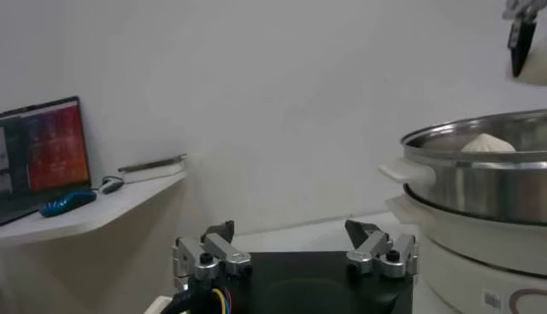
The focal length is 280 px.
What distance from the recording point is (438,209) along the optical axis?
1.082ft

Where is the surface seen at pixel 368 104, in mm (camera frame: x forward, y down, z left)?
(676, -137, -229)

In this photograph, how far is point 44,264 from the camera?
2.801ft

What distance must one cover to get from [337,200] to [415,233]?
20.0 cm

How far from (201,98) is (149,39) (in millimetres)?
192

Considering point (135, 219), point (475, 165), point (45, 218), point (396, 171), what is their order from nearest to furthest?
point (475, 165), point (396, 171), point (45, 218), point (135, 219)

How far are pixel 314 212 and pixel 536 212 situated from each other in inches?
19.79

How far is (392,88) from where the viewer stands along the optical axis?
0.664 metres

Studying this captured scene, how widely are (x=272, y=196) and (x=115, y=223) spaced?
0.461 m

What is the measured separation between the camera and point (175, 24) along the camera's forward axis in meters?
0.682

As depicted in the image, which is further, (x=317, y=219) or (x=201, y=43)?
(x=317, y=219)

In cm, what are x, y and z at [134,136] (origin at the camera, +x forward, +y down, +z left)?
(74.4, -6.8, 36.8)

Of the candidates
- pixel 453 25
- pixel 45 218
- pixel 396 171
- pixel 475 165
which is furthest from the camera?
pixel 453 25

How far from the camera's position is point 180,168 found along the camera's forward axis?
716 millimetres

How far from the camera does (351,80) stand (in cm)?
66.9

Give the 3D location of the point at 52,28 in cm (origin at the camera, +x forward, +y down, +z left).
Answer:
(71.4, -34.0, 56.5)

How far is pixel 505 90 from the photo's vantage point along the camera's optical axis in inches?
25.32

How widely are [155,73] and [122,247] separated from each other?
503mm

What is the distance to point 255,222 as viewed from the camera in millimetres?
759

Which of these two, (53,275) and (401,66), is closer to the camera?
(401,66)

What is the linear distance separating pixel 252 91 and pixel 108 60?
1.242 feet

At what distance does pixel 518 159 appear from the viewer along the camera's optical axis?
0.262 metres

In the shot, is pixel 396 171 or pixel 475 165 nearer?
pixel 475 165
